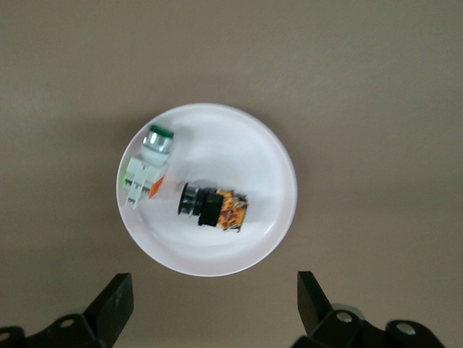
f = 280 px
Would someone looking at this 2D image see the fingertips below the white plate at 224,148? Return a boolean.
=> true
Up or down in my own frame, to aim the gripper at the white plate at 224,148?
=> up
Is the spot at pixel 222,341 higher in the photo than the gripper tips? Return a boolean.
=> false
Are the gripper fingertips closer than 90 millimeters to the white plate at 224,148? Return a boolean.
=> false
